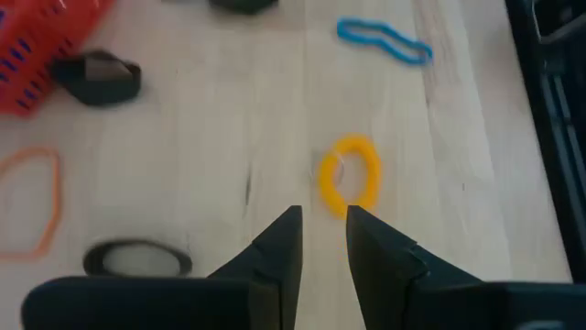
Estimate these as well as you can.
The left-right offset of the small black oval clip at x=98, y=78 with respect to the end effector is 0.135 m to the left.
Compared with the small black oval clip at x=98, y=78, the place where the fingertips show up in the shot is lower.
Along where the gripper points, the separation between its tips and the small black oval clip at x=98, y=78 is 0.097 m.
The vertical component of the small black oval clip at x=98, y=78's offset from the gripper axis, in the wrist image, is 0.045 m up.
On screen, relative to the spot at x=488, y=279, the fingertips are higher.
